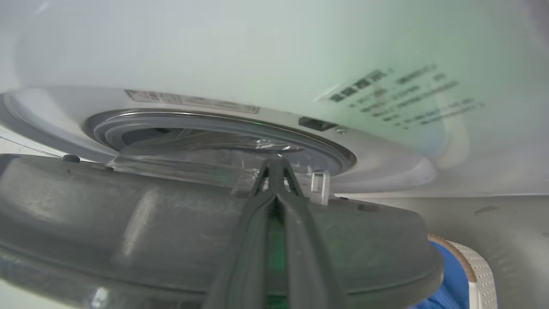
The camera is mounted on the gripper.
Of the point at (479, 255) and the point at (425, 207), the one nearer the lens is the point at (479, 255).
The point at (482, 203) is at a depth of 410 mm.
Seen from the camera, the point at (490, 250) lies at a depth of 387 mm.
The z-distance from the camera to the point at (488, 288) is 323 mm.
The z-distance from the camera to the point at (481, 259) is 360 mm.
